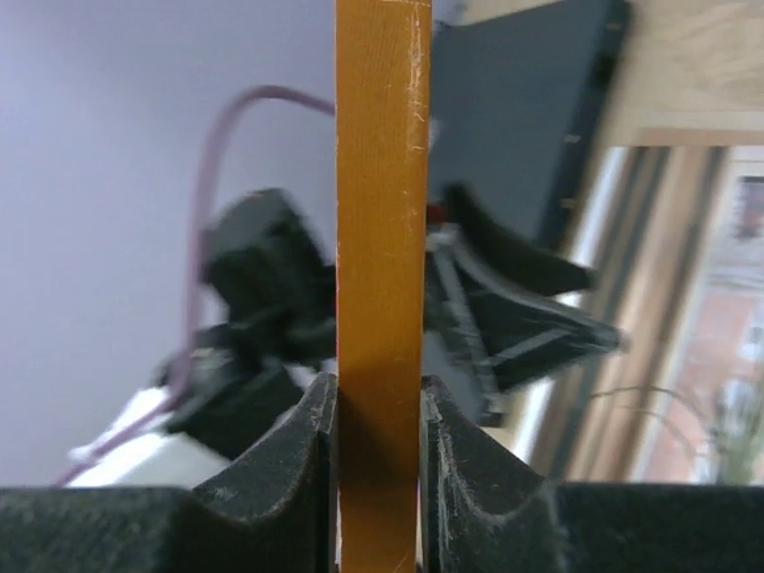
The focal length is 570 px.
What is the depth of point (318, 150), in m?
0.77
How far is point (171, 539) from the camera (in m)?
0.04
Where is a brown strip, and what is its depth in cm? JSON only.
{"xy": [382, 27], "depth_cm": 11.6}
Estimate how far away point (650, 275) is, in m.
0.49
